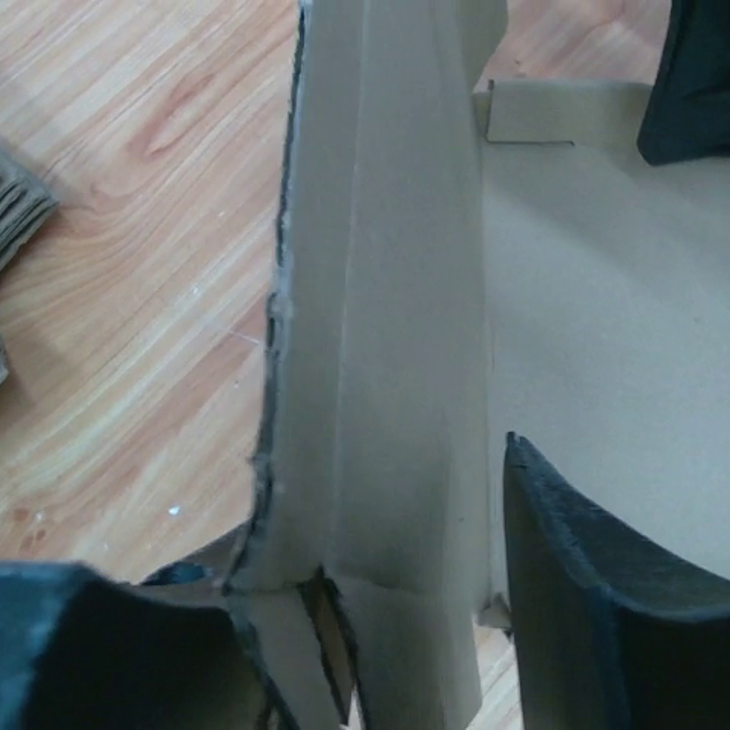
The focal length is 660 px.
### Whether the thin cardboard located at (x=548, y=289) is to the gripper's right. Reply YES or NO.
YES.

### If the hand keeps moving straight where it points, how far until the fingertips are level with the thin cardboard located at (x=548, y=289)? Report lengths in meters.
~0.117 meters.

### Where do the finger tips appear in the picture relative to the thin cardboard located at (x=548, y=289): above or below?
Below.

